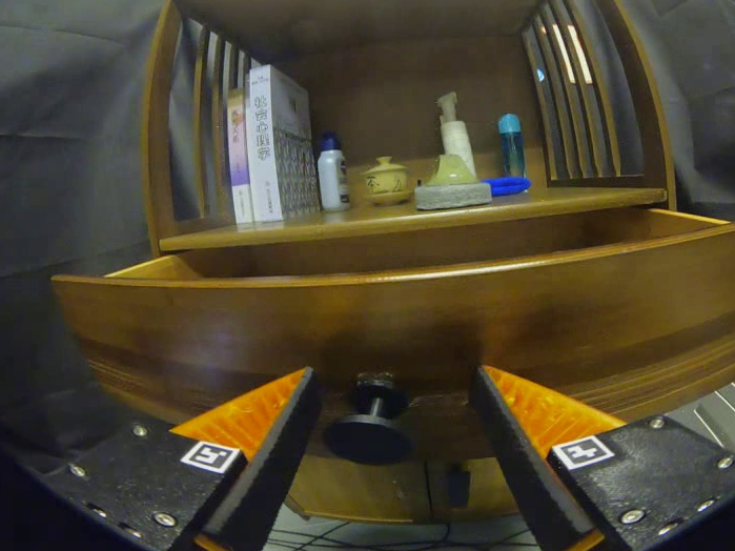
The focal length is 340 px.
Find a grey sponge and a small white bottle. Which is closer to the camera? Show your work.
Grey sponge: pixel (437, 196), depth ≈ 31.1 cm
Small white bottle: pixel (334, 199), depth ≈ 50.4 cm
Comparison: 31.1 < 50.4
Closer: grey sponge
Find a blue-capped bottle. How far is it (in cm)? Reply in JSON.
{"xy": [512, 141], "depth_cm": 50.8}
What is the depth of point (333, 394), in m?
0.148
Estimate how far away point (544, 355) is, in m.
0.137
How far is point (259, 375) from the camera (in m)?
0.150
